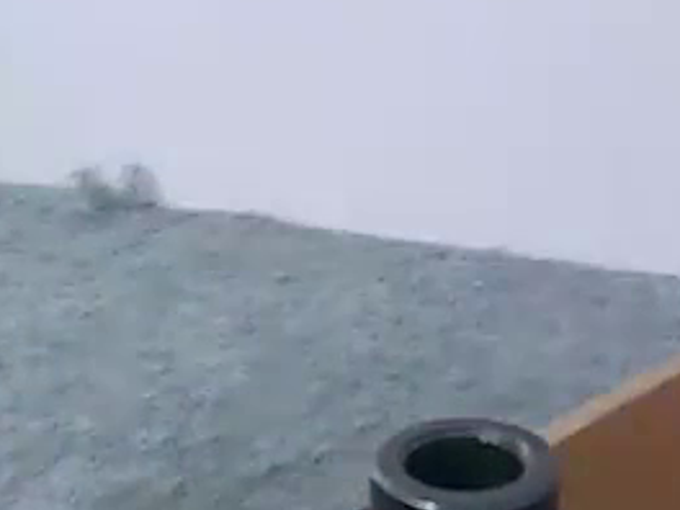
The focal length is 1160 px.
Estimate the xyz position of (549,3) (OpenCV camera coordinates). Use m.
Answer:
(0.072, -0.086, 0.397)

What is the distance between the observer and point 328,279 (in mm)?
427

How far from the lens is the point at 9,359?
38.3 cm

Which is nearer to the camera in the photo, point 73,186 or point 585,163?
point 585,163

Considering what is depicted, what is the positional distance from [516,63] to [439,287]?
3.32 inches

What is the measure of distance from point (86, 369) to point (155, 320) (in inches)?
1.47

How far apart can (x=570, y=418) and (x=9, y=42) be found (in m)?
0.374

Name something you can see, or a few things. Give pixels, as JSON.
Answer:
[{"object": "black sleeve", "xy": [462, 495]}]

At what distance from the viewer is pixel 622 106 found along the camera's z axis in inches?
15.64

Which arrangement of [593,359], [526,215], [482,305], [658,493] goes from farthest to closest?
[526,215]
[482,305]
[593,359]
[658,493]

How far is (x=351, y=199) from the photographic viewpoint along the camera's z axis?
471 mm

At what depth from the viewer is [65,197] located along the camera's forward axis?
539 millimetres

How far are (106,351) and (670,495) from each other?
7.77 inches

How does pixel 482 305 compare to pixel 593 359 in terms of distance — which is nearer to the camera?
pixel 593 359

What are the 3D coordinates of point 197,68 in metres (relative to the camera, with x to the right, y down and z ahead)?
(-0.056, -0.074, 0.485)

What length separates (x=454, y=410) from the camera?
32.5 cm

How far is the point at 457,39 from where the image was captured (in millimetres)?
421

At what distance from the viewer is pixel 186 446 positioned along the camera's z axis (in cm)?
32.0
